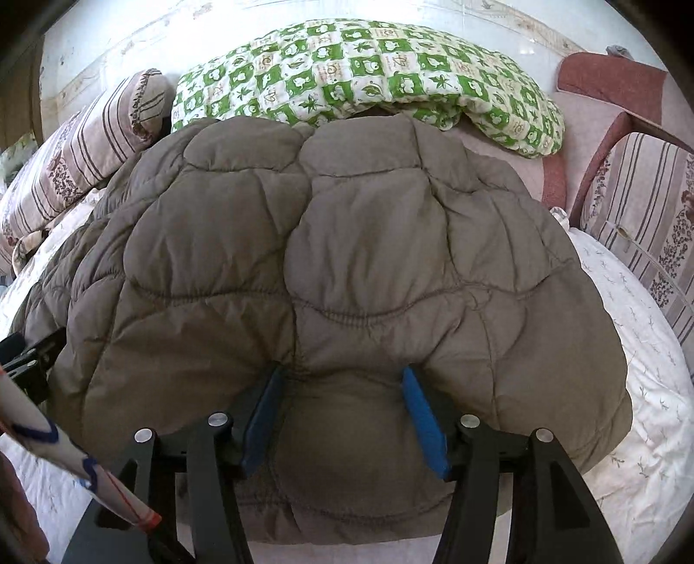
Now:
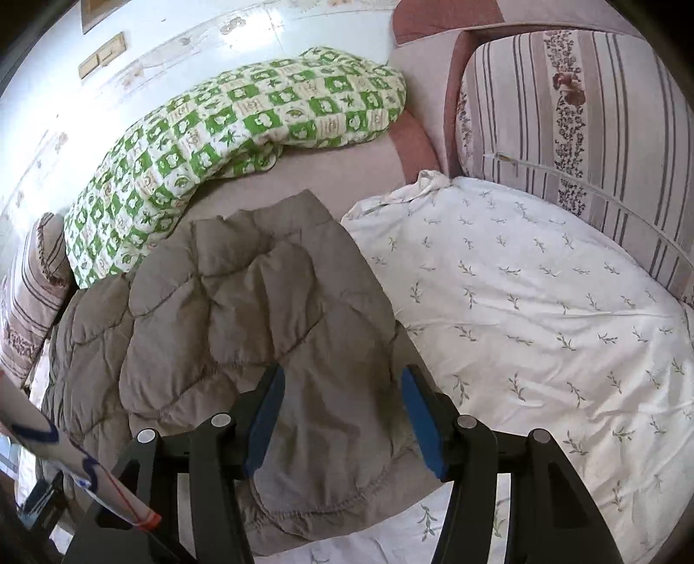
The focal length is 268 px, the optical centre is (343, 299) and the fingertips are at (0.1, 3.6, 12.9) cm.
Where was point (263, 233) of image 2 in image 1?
[477, 174]
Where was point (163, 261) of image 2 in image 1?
[372, 135]
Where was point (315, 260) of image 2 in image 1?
[537, 224]
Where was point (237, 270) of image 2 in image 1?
[462, 191]
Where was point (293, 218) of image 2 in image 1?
[506, 178]
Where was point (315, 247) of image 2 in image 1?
[534, 213]
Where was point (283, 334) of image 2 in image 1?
[528, 273]
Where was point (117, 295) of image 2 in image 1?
[284, 140]
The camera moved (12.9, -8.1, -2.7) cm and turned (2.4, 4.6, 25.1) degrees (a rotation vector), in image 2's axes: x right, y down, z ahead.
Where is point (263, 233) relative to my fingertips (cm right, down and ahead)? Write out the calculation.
In image 1: (477, 174)
Lens distortion: too large to triangulate
Depth ≈ 25.0 cm
Right of the camera ≈ -7.8 cm
Down from the camera ≈ -6.6 cm
From the fingertips = (right, down, depth) - fingertips = (-7.8, -6.6, 25.0) - (0.1, 3.6, 12.9) = (-7.9, -10.2, 12.1) cm
If I closed now, would that point be between the fingertips? no
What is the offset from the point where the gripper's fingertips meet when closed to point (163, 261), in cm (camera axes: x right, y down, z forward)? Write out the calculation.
In image 1: (372, 135)
Lens distortion: too large to triangulate
Depth ≈ 21.6 cm
Right of the camera ≈ -17.5 cm
Down from the camera ≈ -3.7 cm
From the fingertips = (right, down, depth) - fingertips = (-17.5, -3.7, 21.6) - (0.1, 3.6, 12.9) = (-17.6, -7.3, 8.7) cm
If I closed now, would that point be between the fingertips? no
